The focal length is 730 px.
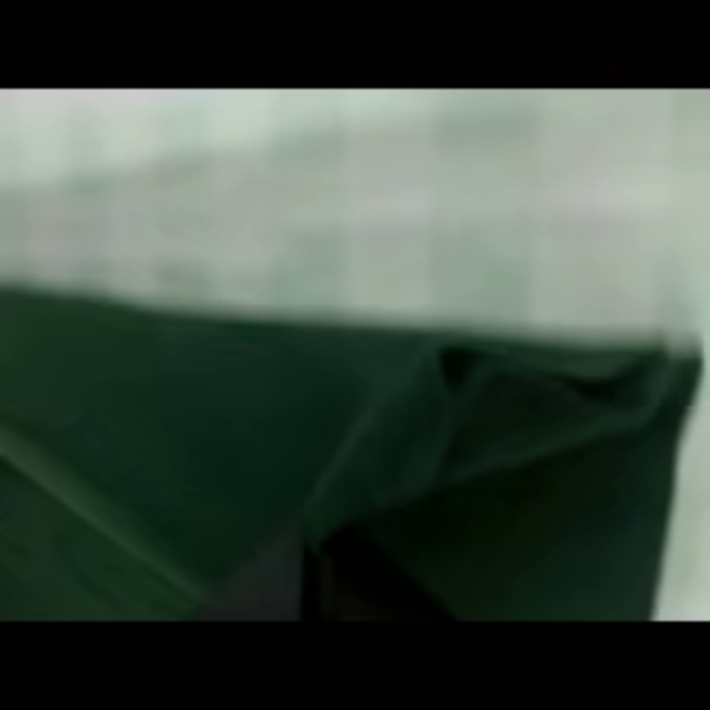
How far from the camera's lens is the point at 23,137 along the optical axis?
43.5 cm

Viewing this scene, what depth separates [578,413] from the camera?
0.813ft

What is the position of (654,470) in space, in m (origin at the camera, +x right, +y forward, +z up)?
(0.114, 0.240, -0.025)

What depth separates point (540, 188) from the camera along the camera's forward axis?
0.786ft

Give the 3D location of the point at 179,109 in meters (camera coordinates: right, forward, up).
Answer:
(-0.061, 0.345, 0.135)

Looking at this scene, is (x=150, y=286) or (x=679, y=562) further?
(x=150, y=286)

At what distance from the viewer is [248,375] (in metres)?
0.34

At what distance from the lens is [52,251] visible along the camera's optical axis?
0.43m

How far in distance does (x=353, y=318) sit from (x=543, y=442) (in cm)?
9.2

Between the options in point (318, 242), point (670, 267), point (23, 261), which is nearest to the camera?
point (670, 267)

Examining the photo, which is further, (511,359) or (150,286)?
(150,286)

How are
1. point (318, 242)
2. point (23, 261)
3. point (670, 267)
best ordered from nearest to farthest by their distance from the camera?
point (670, 267) < point (318, 242) < point (23, 261)

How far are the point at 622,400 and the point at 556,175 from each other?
76 mm

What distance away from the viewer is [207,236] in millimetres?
347

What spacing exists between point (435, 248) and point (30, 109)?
284 millimetres

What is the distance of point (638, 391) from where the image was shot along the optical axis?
0.23 metres

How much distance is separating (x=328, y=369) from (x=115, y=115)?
183 millimetres

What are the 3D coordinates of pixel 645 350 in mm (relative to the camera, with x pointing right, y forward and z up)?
(106, 229, 14)

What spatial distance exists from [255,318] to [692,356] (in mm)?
183

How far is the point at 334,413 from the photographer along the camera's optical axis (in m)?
0.32

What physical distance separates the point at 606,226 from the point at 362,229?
95 millimetres

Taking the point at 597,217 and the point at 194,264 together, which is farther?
the point at 194,264

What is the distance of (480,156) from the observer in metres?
0.25
